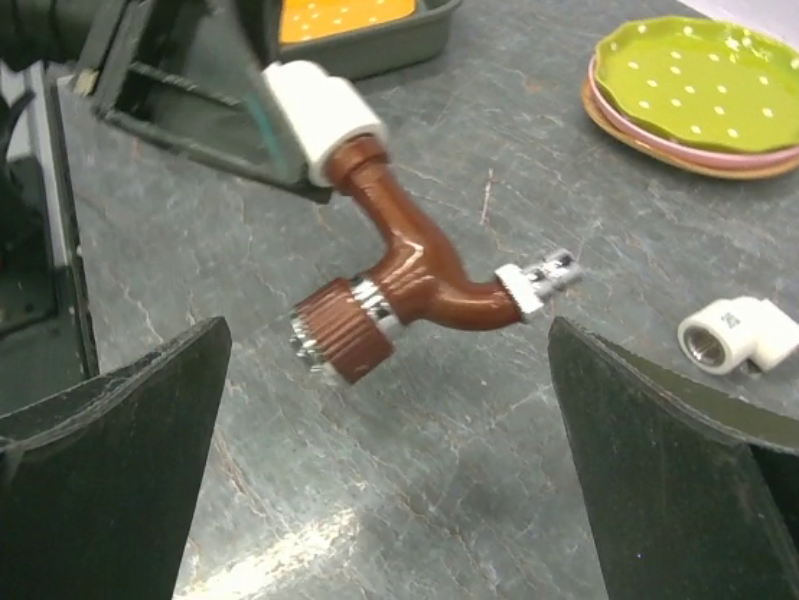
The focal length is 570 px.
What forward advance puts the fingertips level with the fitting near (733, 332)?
95mm

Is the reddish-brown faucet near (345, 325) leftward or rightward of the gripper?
left

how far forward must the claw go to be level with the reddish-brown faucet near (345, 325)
28mm

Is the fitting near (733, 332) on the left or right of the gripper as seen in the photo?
right

